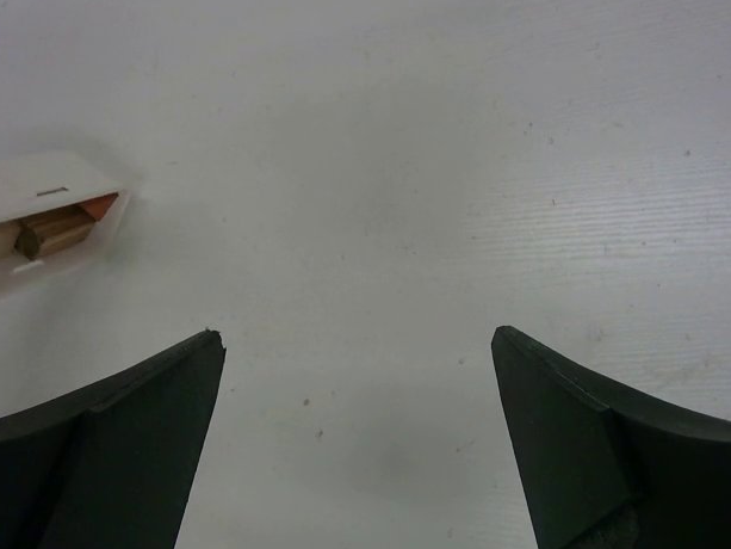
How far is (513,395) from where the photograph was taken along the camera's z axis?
128 mm

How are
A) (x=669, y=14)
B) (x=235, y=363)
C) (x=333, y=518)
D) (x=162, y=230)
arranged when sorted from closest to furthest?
1. (x=669, y=14)
2. (x=333, y=518)
3. (x=235, y=363)
4. (x=162, y=230)

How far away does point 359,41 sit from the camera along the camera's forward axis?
0.39m

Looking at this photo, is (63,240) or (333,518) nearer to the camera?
(333,518)

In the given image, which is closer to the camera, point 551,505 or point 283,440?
point 551,505

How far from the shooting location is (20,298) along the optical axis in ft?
1.61

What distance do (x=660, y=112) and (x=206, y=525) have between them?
0.47m

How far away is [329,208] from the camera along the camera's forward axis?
1.259 ft

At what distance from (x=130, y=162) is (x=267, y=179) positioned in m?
0.16

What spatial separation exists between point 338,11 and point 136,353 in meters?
0.35

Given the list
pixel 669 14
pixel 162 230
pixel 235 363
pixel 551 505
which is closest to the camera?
pixel 551 505

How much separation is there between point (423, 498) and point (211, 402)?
25.3 centimetres

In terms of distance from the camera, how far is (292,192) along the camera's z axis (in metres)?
0.40

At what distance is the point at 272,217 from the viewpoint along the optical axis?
0.40 metres

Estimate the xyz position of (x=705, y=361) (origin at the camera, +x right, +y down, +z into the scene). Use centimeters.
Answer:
(21.4, 5.4, 28.9)

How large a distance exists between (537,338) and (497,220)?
0.09 metres

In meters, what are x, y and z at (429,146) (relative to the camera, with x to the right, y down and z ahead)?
(0.049, -0.098, 0.360)

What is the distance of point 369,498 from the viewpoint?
13.98 inches

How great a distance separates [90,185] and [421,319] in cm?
32.3

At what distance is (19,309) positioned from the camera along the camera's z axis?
0.49 m

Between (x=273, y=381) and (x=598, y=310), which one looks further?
(x=273, y=381)

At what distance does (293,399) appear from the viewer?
382 millimetres

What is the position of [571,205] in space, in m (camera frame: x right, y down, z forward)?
(0.143, -0.047, 0.322)
